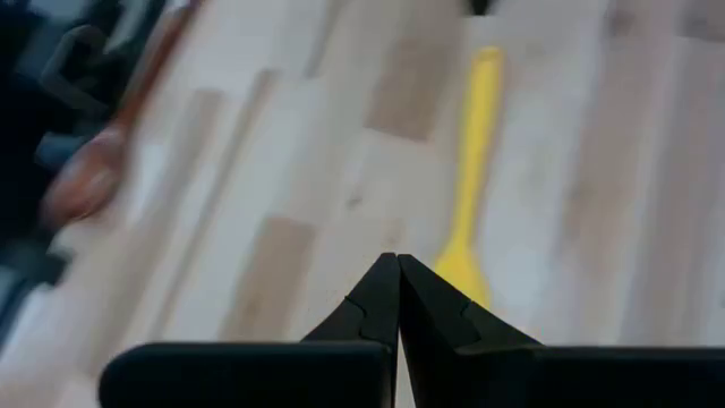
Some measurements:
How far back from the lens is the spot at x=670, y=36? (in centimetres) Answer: 23.5 centimetres
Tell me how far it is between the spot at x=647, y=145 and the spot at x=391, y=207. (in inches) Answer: 6.3 inches
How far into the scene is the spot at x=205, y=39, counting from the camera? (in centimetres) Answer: 28.2 centimetres
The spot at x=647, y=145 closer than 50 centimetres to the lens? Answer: yes
